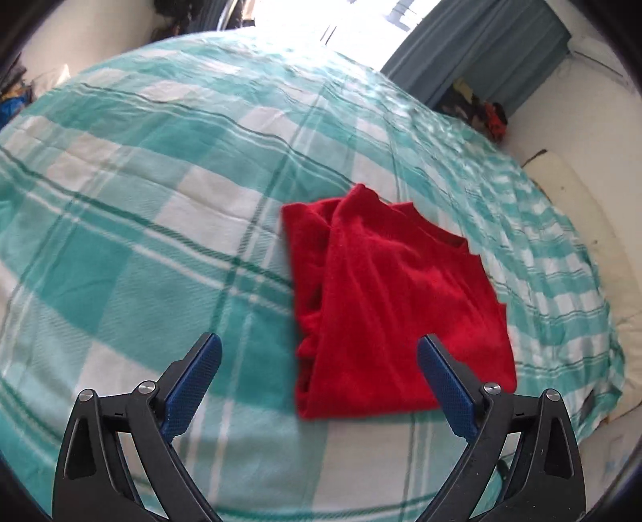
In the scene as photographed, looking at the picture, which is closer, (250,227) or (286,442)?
(286,442)

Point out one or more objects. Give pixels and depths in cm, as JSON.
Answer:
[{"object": "small red knit garment", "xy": [393, 304], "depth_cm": 20.6}]

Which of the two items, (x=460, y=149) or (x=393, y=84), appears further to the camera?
(x=393, y=84)

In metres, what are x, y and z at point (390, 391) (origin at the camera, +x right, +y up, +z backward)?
(0.055, -0.096, -0.166)

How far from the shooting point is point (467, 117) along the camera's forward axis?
1.58 metres

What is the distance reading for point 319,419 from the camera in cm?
14.4

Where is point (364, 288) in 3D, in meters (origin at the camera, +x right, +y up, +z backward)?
(0.038, -0.019, -0.199)

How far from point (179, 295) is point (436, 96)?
7.361 ft

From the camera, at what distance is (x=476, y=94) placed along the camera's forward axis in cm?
149.2

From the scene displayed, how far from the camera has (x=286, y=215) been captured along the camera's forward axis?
0.21m

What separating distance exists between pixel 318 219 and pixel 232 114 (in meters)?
0.20

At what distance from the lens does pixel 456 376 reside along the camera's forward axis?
0.07 m

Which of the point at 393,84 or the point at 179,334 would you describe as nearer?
the point at 179,334

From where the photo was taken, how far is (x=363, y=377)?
0.532 ft

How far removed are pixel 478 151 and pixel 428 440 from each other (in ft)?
4.77

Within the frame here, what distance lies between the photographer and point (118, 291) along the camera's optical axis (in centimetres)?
12.5

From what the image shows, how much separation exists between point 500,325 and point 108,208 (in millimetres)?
529

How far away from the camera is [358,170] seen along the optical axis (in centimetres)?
32.2
